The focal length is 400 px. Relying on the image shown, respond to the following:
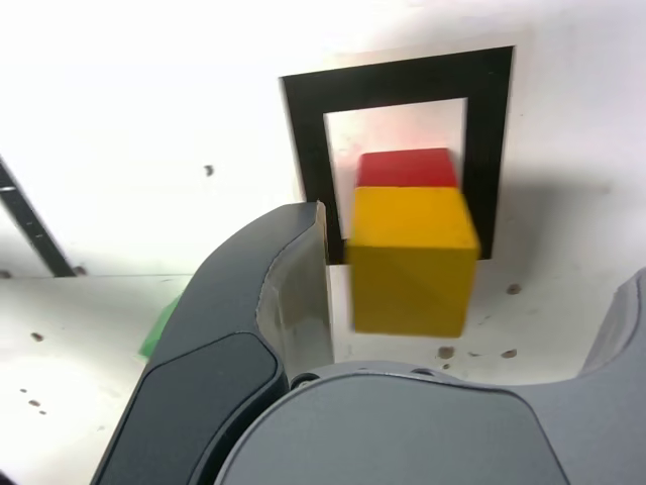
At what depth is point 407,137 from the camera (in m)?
0.183

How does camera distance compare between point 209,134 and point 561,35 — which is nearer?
point 561,35

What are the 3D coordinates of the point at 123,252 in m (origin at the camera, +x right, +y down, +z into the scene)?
(-0.125, 0.006, 0.250)

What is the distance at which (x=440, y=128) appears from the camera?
17.8 centimetres

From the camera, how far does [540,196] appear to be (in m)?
0.190

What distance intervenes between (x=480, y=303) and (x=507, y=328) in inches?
1.09

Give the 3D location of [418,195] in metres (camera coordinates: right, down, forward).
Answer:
(0.037, -0.018, 0.149)

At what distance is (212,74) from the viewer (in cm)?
17.9

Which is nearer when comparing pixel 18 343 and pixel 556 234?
pixel 556 234

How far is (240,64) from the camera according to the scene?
17.4cm

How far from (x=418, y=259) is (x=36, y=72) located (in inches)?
7.93

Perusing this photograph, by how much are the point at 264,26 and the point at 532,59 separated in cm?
11.0

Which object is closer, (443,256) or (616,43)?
(443,256)

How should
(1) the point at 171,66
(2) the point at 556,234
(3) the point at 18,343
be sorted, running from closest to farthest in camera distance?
(1) the point at 171,66 → (2) the point at 556,234 → (3) the point at 18,343

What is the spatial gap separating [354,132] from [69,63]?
0.457 ft

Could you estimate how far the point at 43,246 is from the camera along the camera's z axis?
0.845 feet

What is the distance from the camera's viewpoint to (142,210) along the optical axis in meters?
0.229

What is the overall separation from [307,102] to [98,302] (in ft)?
0.705

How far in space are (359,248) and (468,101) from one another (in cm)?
9.3

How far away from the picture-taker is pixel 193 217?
8.94 inches

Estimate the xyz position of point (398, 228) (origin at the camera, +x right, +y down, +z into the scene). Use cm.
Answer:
(2.6, -0.5, 13.1)

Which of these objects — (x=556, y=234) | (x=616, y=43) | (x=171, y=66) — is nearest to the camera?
(x=616, y=43)

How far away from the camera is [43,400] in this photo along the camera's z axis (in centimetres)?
38.2
